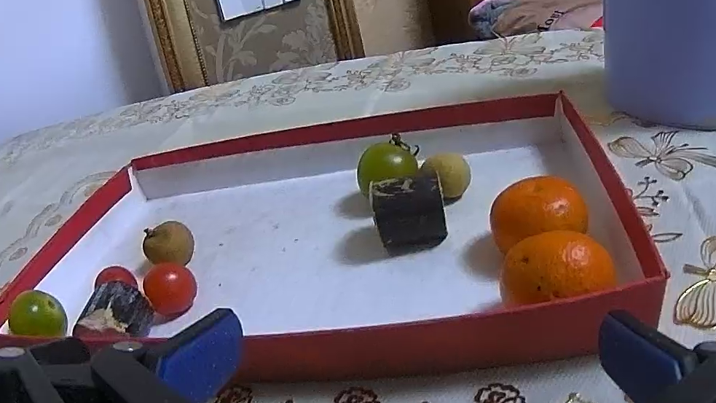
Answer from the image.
Disregarding distance from the camera, which is smaller: the orange fruit located at (559, 264) or the tall lilac kettle?
=> orange fruit
To place the tray located at (275, 210) at the tall lilac kettle, which direction across the image would it travel, left or right?
=> right
would the orange fruit located at (559, 264) travel farther from the camera or closer to it on its way to the tall lilac kettle?
=> farther
I'm trying to figure out the layout here. Is the green tomato located at (36, 312) on the left or the right of the tray located at (275, 210) in the photo?
=> left
Down or up: in the picture, where is the tall lilac kettle compared with the orange fruit located at (559, 264)?
=> up
The green tomato located at (36, 312) doesn't move. Which direction in the frame, up or down, does the tall lilac kettle have to travel to reach it?
=> down
